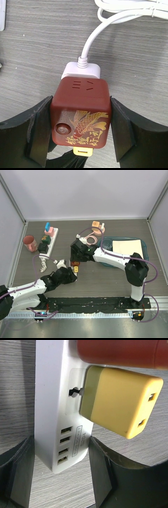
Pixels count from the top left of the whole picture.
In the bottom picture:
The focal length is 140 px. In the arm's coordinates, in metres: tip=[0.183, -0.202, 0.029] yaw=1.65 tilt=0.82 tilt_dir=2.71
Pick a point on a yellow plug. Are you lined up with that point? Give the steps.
Yellow plug: pixel (118, 406)
Spot straight below the gripper: (61, 440)
Offset right in the picture ≈ 0.003 m
Offset up in the picture ≈ 0.040 m
Picture right, in the arm's axes = (cos(yaw), sin(yaw)) = (cos(1.65), sin(1.65)) = (-0.079, 0.997)
Picture up, in the arm's axes = (-sin(yaw), cos(yaw)) = (-0.997, -0.079)
Move = offset right · picture right + offset up · picture up = 0.003 · (-0.079, 0.997) + 0.040 · (-0.997, -0.079) = (-0.040, 0.000) m
Target = tip + move = (0.183, -0.202) + (-0.040, 0.000) = (0.143, -0.202) m
Length of the move = √((-0.040)² + 0.000²) = 0.040 m
Lined up (within 0.02 m)? 0.040 ≥ 0.02, so no
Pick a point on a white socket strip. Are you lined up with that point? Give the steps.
White socket strip: pixel (50, 390)
Spot straight below the gripper: (61, 440)
Offset right in the picture ≈ -0.027 m
Offset up in the picture ≈ 0.050 m
Picture right, in the arm's axes = (cos(yaw), sin(yaw)) = (cos(1.65), sin(1.65)) = (-0.079, 0.997)
Picture up, in the arm's axes = (-sin(yaw), cos(yaw)) = (-0.997, -0.079)
Move = offset right · picture right + offset up · picture up = -0.027 · (-0.079, 0.997) + 0.050 · (-0.997, -0.079) = (-0.048, -0.031) m
Target = tip + move = (0.183, -0.202) + (-0.048, -0.031) = (0.135, -0.233) m
Length of the move = √((-0.048)² + (-0.031)²) = 0.057 m
Lined up (within 0.02 m)? 0.057 ≥ 0.02, so no
